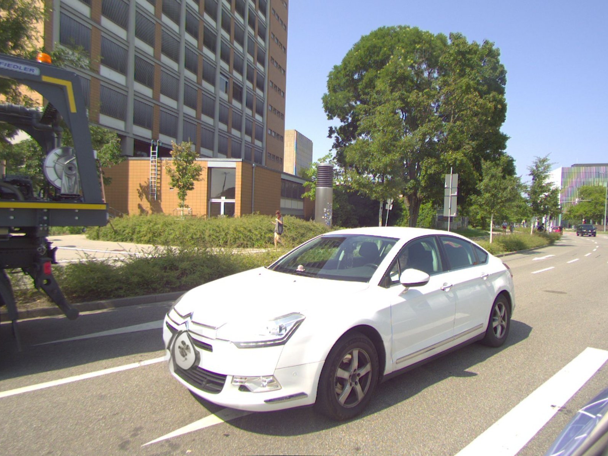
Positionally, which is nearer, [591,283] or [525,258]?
[591,283]

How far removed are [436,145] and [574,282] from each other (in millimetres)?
22959

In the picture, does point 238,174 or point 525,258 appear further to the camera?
point 238,174

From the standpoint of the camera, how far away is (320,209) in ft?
66.4

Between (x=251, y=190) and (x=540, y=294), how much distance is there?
20228 mm

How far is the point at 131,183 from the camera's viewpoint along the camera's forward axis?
26.7 metres

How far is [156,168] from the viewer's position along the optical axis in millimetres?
26056

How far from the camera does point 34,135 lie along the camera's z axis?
547cm

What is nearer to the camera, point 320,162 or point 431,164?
point 320,162

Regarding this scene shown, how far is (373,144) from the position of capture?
44.9 feet

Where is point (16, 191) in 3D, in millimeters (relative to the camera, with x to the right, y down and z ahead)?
(-4159, -509, 5274)

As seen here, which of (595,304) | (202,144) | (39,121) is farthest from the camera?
(202,144)

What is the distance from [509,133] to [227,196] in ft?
78.0

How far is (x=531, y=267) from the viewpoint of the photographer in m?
14.0

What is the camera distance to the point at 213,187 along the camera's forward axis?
2645 centimetres

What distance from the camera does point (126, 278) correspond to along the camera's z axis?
7.36 meters

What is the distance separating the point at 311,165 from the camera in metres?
25.2

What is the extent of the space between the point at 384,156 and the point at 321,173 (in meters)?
7.88

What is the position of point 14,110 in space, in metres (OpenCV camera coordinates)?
(-3.92, -1.52, 4.93)

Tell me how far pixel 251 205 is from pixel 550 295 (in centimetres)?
2025

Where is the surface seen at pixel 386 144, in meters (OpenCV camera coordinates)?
(2.84, -2.79, 13.22)

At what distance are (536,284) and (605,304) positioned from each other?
7.85ft

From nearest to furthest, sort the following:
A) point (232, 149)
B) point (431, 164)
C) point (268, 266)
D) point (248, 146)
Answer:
point (268, 266) → point (431, 164) → point (232, 149) → point (248, 146)
